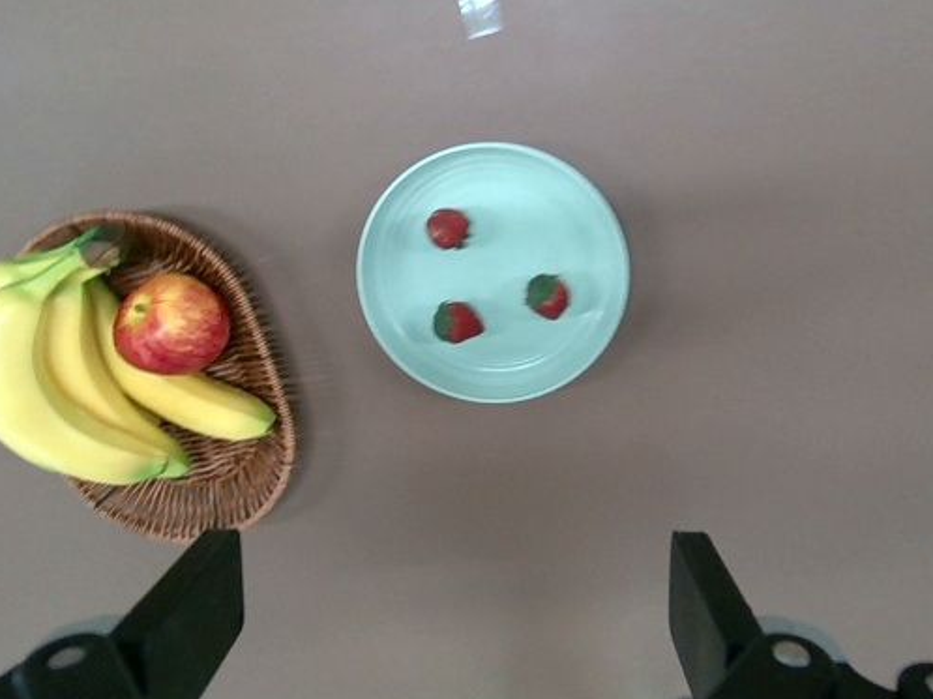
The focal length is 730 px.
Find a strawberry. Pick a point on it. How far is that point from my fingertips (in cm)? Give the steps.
Where the fingertips would meet: pixel (458, 547), depth ≈ 16.4 cm
Strawberry: pixel (454, 325), depth ≈ 53.7 cm
Ahead = object depth − fingertip depth = 53.7 − 16.4 = 37.3 cm
Right of the fingertips ≈ -2.6 cm
Down from the fingertips ≈ -2.3 cm
Total distance = √(ahead² + right² + down²) = √(37.3² + (-2.6)² + (-2.3)²) = 37.5 cm
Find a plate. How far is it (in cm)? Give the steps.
Location: (542, 218)
Edge pixels: (356, 272), (628, 272)
Span in pixels = 628 − 356 = 272 px
True span ≈ 19.9 cm
Depth = focal length × true span / span in pixels = 730 × 19.9 / 272 = 53.4 cm
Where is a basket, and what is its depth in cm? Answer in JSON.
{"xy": [233, 484], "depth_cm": 60.0}
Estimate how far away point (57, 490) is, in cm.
62.8
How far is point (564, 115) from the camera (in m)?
0.524
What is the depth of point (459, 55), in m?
0.517
